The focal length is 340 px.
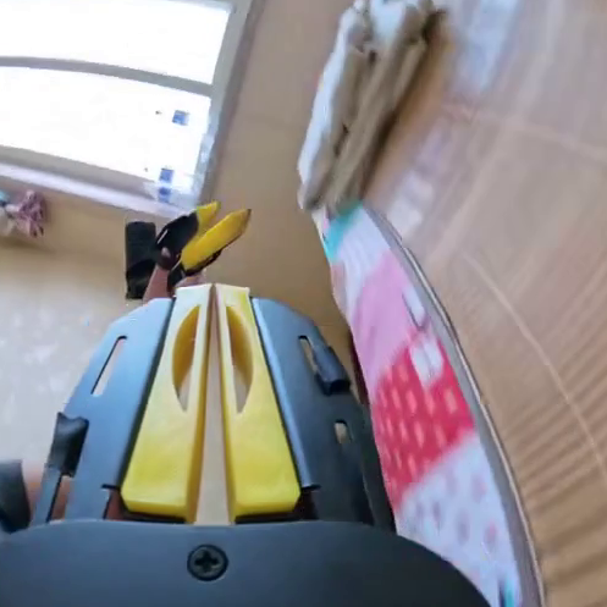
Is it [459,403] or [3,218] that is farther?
[3,218]

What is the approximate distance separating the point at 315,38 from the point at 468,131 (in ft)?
3.725

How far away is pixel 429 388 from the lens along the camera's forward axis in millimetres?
281

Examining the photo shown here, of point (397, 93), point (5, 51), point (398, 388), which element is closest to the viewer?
point (398, 388)

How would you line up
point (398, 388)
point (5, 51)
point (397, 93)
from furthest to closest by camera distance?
1. point (5, 51)
2. point (397, 93)
3. point (398, 388)

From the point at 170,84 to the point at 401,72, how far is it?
4.122 feet

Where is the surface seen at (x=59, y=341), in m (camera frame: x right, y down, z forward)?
(-0.895, 0.147, 1.038)

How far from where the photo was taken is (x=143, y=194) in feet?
4.797

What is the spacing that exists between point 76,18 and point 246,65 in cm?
89.6

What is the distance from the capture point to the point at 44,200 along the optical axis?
126.2cm

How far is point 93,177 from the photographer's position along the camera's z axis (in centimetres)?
139.4

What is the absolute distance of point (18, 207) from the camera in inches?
45.38

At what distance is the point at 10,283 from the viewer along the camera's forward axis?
1.105 m

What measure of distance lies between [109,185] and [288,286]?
1.044m

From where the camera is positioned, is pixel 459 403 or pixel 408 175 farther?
pixel 408 175

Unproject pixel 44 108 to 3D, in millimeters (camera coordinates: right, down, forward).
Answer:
(-1229, -1013, 1197)

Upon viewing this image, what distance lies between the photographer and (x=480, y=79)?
304 mm

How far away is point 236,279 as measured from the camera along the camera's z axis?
172.8 cm

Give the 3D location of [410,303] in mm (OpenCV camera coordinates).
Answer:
(110, 0, 348)

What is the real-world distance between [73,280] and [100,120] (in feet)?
2.621

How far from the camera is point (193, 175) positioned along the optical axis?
1415 mm

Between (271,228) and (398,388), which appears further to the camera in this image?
(271,228)

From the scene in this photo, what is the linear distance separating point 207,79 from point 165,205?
2.027ft
